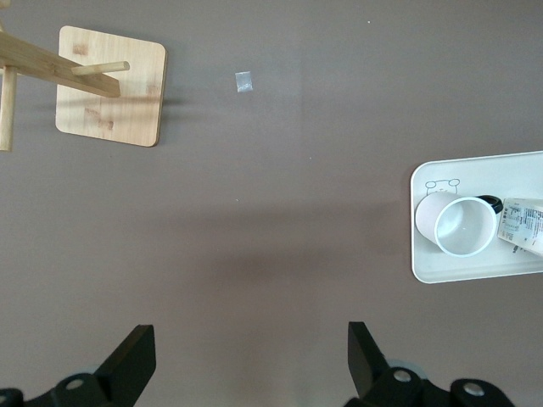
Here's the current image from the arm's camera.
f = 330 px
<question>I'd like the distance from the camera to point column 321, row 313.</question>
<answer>60.6cm.</answer>
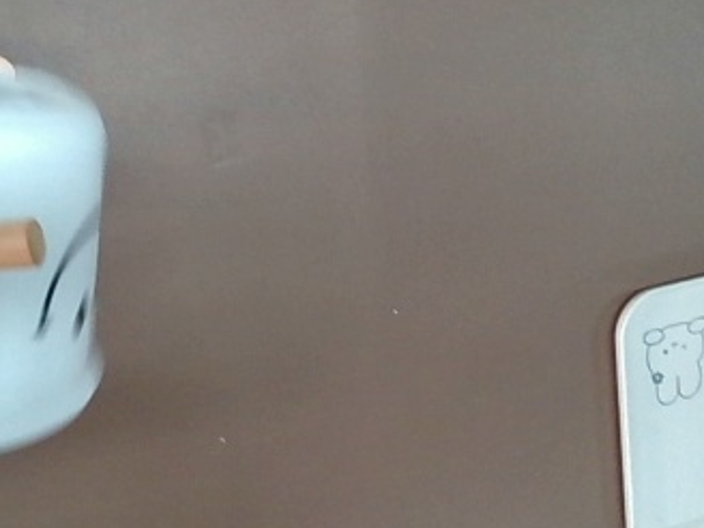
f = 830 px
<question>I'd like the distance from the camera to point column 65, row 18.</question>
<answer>45.9cm.</answer>
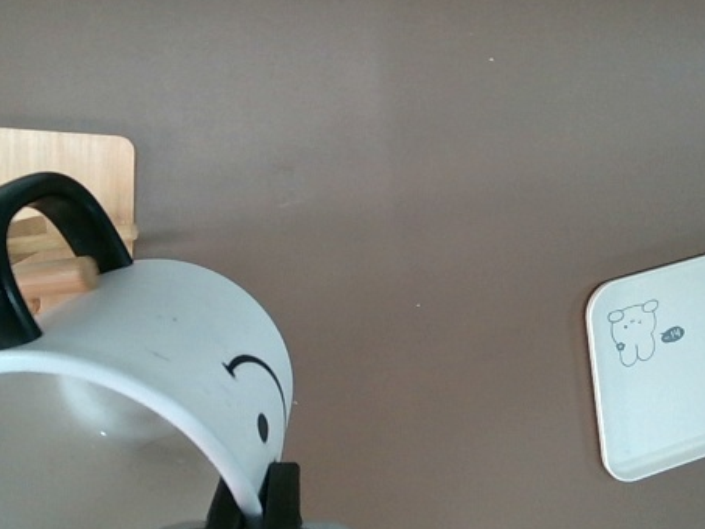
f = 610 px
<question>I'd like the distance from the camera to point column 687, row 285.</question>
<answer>64.7cm.</answer>
